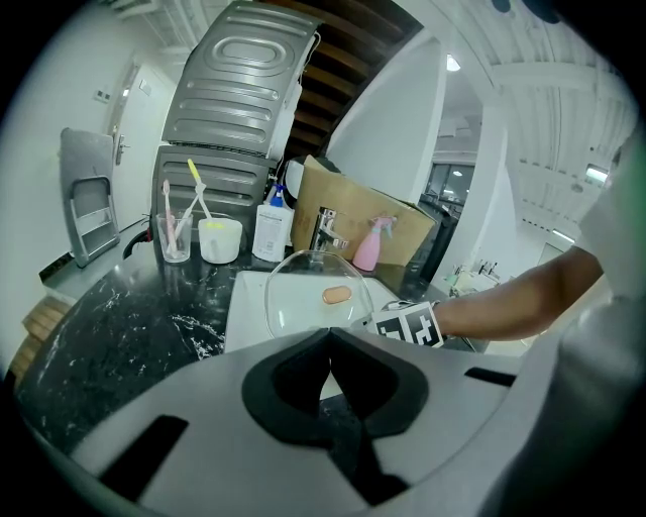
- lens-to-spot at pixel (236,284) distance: 0.29 m
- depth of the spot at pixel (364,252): 0.54 m
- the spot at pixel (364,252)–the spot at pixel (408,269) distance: 0.37 m
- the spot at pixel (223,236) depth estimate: 0.29 m
